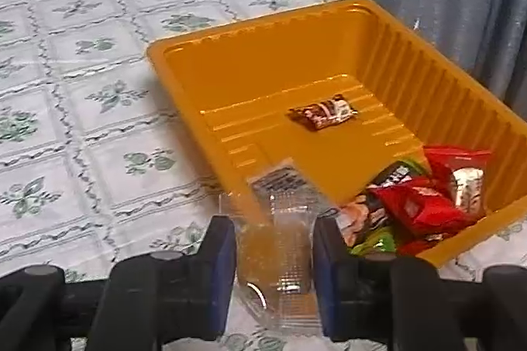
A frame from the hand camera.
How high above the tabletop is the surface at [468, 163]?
Its height is 0.044 metres.
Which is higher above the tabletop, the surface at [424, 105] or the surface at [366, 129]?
It's the surface at [424, 105].
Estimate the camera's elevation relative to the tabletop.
It's 0.317 metres up.
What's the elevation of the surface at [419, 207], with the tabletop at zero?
It's 0.044 metres up.
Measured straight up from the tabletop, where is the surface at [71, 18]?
Its height is 0.000 metres.
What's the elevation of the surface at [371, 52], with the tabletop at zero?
It's 0.031 metres up.
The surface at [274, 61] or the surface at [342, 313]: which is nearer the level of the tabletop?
It's the surface at [274, 61].
